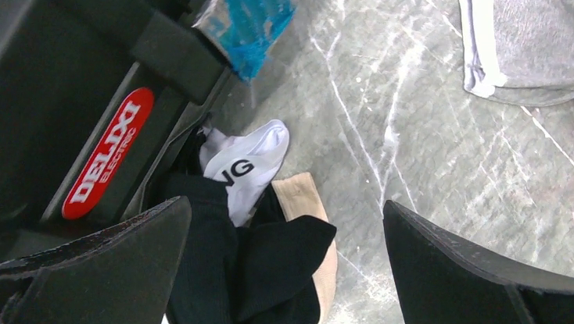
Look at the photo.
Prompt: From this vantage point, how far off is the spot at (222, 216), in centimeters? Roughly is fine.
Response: 23

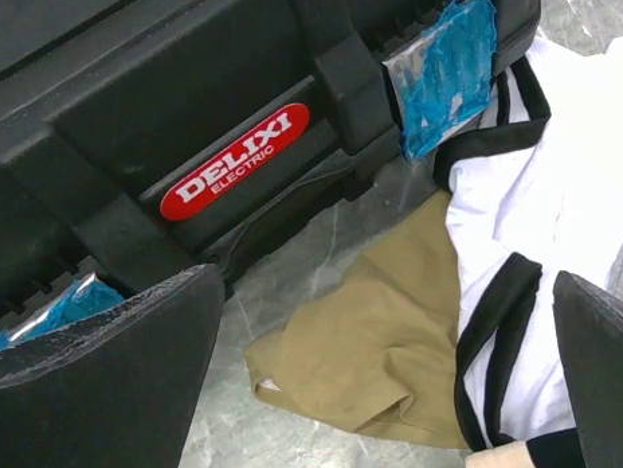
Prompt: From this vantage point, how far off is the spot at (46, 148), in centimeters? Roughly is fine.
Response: 21

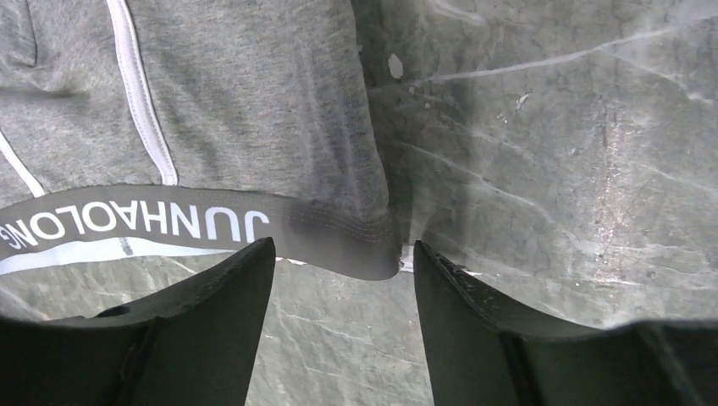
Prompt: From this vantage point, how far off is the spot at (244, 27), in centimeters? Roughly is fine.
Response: 15

